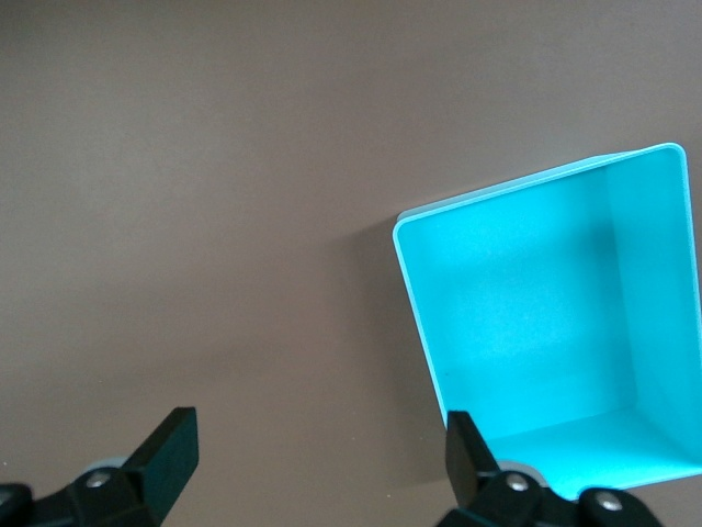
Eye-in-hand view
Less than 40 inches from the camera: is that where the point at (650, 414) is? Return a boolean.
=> true
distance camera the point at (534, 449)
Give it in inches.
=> 19.1 inches
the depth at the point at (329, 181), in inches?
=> 17.5 inches
